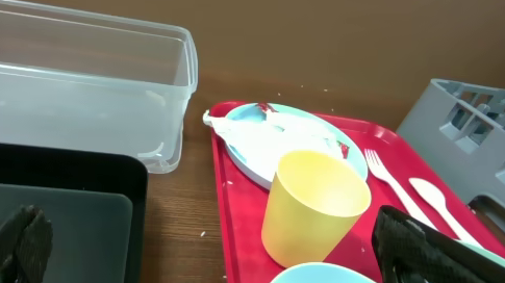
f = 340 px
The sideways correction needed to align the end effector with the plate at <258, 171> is 5.3 centimetres right.
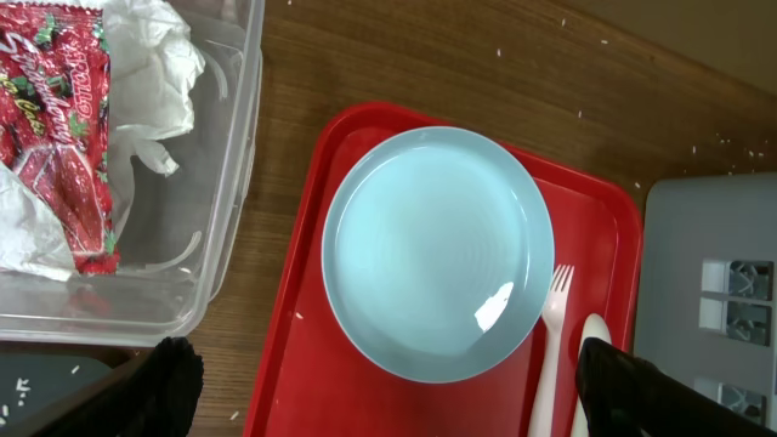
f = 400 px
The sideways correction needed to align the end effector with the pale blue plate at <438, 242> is 3.8 centimetres right.
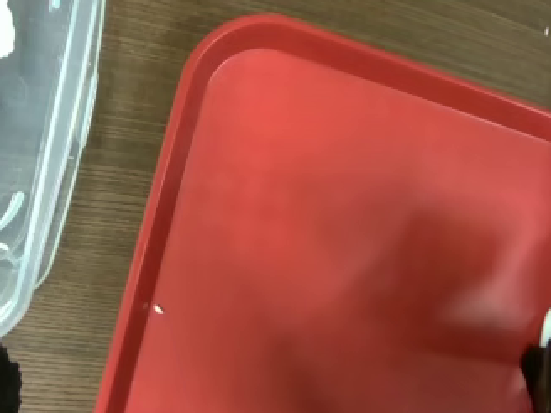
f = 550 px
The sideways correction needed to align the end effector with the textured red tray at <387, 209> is 6.3 centimetres right.
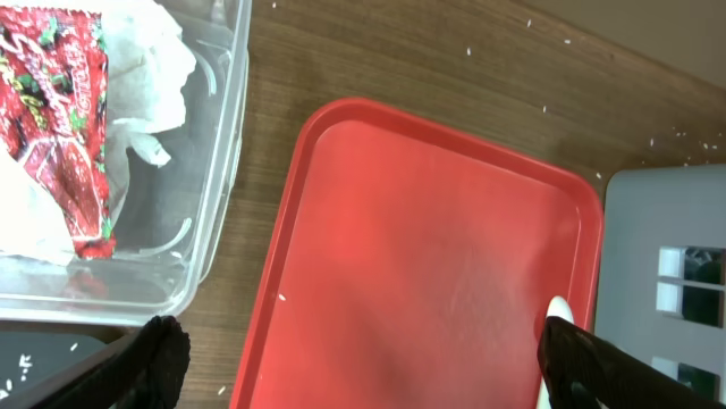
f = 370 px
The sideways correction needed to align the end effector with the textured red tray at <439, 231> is 6.5 centimetres right.
